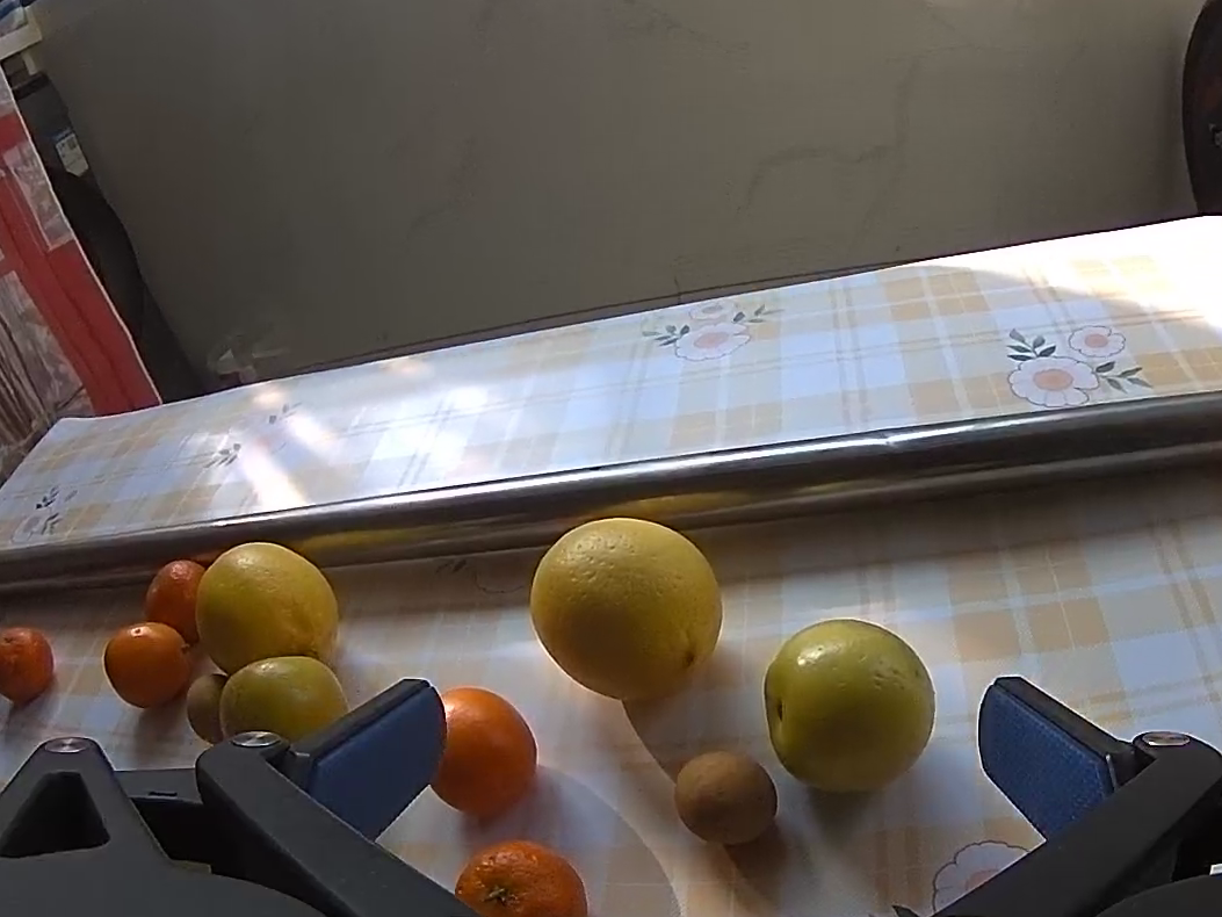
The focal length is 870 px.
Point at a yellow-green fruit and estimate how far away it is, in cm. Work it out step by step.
Position in the image: (845, 691)
Edge pixels: (849, 620), (849, 791)
Size in pixels = 791 − 620 = 171 px
Real size ≈ 4.5 cm
Distance = focal length × real size / size in pixels = 870 × 4.5 / 171 = 22.9 cm
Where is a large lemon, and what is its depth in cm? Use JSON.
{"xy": [265, 603], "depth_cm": 28.3}
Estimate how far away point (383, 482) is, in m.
0.406
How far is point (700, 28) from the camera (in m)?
1.226
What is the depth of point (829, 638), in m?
0.221
